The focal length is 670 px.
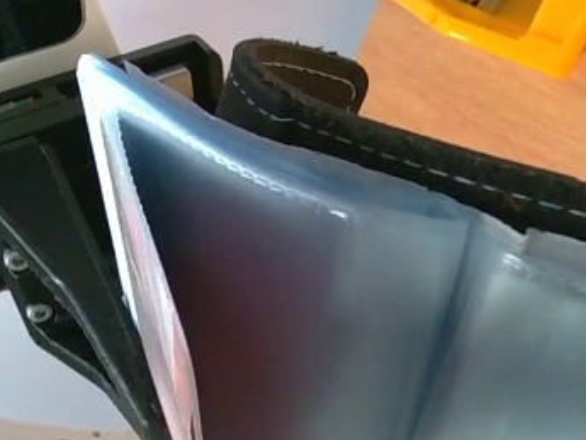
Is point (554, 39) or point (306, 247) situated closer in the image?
point (306, 247)

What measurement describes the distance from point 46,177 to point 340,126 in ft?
0.304

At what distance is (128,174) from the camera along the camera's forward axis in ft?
0.316

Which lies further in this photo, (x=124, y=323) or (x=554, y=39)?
(x=554, y=39)

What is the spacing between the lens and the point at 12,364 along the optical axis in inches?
28.93

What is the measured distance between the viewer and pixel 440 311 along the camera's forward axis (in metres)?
0.086

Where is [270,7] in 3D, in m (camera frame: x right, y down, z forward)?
(-0.023, -0.206, 0.668)

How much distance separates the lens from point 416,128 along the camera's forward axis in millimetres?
531

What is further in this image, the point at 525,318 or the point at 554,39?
the point at 554,39

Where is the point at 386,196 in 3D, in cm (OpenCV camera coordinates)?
(1.1, -0.3, 8.2)

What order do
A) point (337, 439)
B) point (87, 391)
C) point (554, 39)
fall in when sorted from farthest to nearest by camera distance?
point (87, 391)
point (554, 39)
point (337, 439)

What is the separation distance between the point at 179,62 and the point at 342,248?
0.415ft

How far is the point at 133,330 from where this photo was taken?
0.139 meters

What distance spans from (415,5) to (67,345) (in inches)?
12.65

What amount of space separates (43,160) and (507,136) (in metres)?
0.346

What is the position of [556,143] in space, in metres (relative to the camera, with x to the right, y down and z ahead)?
(0.148, -0.043, 0.406)

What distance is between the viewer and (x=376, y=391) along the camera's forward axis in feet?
0.307

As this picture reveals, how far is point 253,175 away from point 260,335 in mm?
24

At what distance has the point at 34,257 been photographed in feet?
0.479

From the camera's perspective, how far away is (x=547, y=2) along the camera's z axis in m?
0.371

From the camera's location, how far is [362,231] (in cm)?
8.3

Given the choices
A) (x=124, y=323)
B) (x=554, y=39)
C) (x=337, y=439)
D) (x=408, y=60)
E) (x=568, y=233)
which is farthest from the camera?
(x=408, y=60)

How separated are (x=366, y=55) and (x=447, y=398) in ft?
1.845
